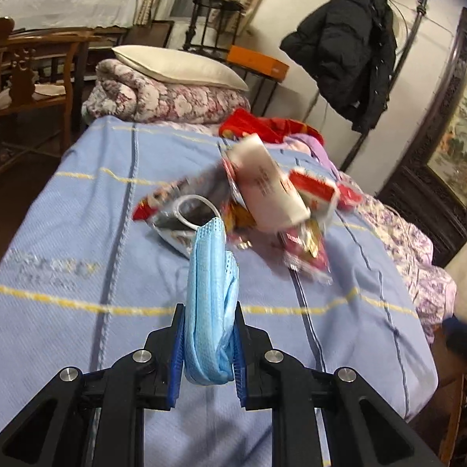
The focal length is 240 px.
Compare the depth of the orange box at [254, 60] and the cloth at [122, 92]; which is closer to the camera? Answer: cloth
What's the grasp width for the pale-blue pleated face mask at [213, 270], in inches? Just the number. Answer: 0.8
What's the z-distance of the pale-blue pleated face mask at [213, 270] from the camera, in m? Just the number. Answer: 0.099
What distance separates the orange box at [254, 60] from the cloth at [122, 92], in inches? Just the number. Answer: 34.2
